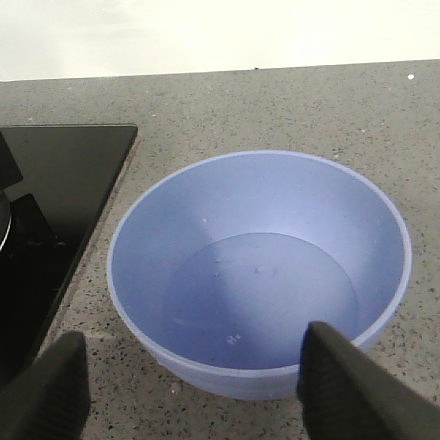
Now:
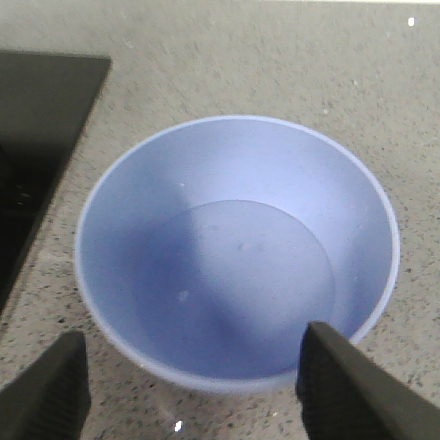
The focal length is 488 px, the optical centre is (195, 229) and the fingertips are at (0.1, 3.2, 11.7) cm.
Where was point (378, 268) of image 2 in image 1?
[394, 277]
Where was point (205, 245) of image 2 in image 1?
[229, 275]
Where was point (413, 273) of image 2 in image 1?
[436, 292]
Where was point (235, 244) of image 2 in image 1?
[258, 272]
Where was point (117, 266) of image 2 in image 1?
[146, 295]
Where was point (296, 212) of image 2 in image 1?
[314, 239]
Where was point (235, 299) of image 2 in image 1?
[260, 322]
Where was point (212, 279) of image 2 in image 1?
[237, 306]
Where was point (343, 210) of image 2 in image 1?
[358, 230]
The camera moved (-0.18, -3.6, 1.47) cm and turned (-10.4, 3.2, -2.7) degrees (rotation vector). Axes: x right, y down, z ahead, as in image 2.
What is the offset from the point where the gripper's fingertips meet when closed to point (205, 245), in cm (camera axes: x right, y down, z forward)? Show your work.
Same point in image 1: (229, 275)
Lens distortion: small
With the camera's turn undone = (229, 275) rotated by (10.4, -3.2, 2.7) degrees = (202, 187)
Parallax in y = 187 - 245 = -58 px
Pixels from centre = 187 - 229 = -42 px
Depth = (focal length · move down - pixels from centre · move ahead) / parallax = (488 · (-3.6) - (-42) · 1.47) / (-58) = (-1756.8 - (-61.74)) / (-58) = -1695.06 / (-58) = 29.2 cm
Right of the camera = (x - centre x) · depth / focal length = (205 - 195) · 29.2 / 488 = 0.6 cm
Down from the camera = (y - centre y) · depth / focal length = (245 - 229) · 29.2 / 488 = 1.0 cm
From the fingertips = (right, down, depth) - fingertips = (0.6, 1.0, 29.2) - (0.1, 3.2, 11.7) = (0.5, -2.2, 17.5) cm
Between the fingers? no
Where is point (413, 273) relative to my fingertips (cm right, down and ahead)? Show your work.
Same point in image 1: (436, 292)
Lens distortion: small
With the camera's turn undone = (436, 292) rotated by (10.4, -3.2, 2.7) degrees = (400, 213)
Parallax in y = 213 - 273 = -60 px
Pixels from centre = 213 - 229 = -16 px
Depth = (focal length · move down - pixels from centre · move ahead) / parallax = (488 · (-3.6) - (-16) · 1.47) / (-60) = (-1756.8 - (-23.52)) / (-60) = -1733.28 / (-60) = 28.9 cm
Right of the camera ≈ 12.8 cm
Down from the camera ≈ 2.6 cm
From the fingertips = (right, down, depth) - fingertips = (12.8, 2.6, 28.9) - (0.1, 3.2, 11.7) = (12.7, -0.6, 17.2) cm
Between the fingers? no
